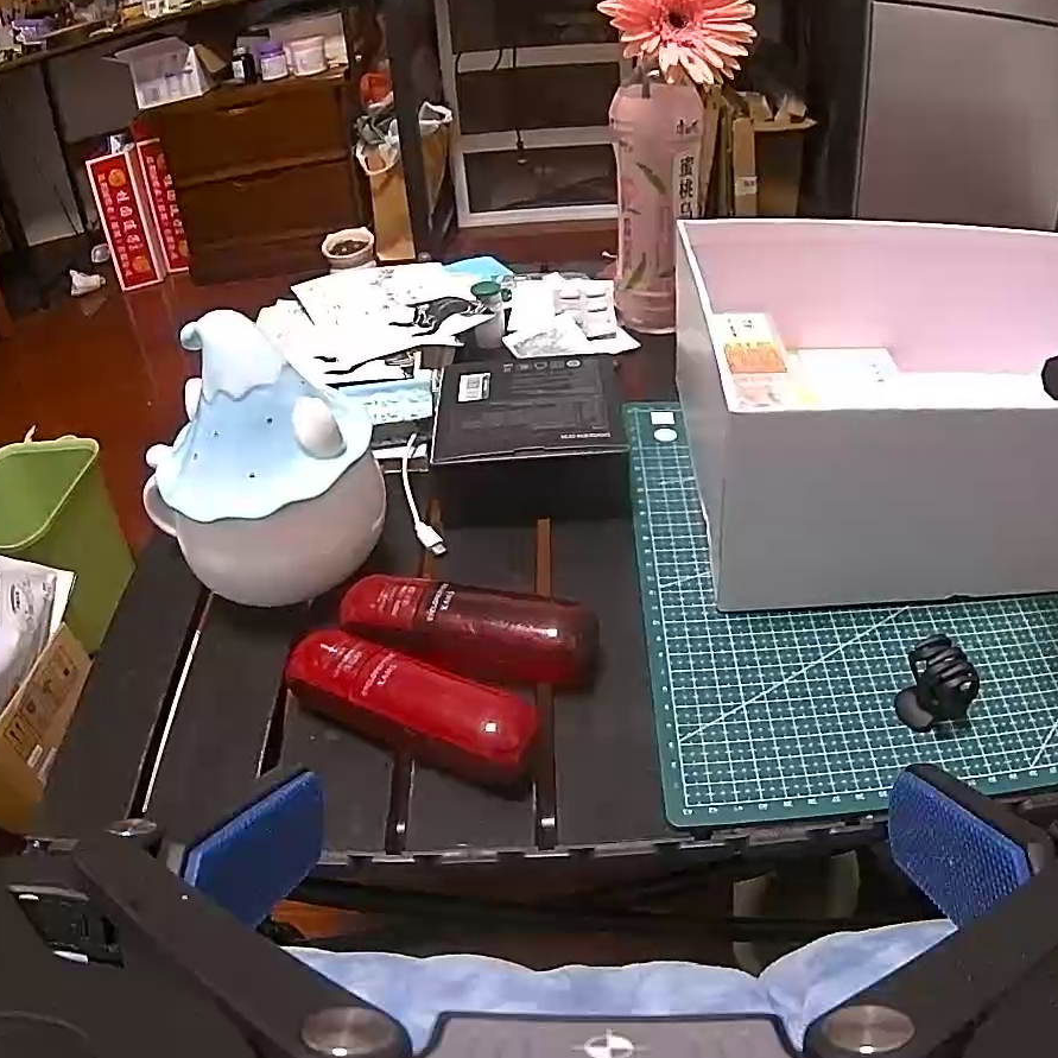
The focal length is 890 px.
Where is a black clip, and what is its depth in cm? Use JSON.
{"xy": [941, 694], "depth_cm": 34.8}
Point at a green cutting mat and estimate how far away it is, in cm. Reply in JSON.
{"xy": [851, 688], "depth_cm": 38.1}
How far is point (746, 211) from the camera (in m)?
1.834
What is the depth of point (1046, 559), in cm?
40.1
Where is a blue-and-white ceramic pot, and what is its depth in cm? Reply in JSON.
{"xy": [264, 486], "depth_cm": 37.5}
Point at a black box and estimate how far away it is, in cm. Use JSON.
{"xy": [531, 426], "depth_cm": 46.1}
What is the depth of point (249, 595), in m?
0.403
